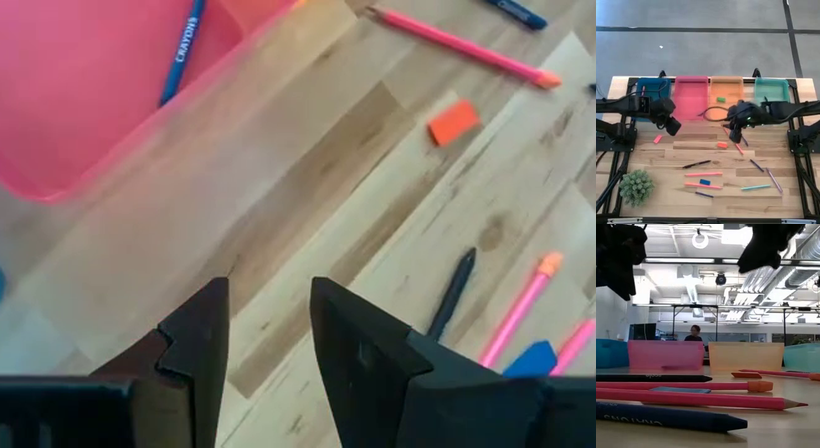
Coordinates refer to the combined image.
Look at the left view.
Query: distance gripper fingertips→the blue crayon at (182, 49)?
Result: About 7.8 in straight-line.
